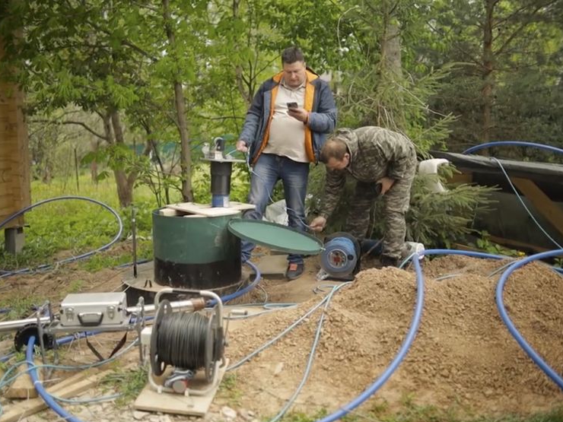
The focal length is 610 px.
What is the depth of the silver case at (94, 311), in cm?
305.5
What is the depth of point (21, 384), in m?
2.971
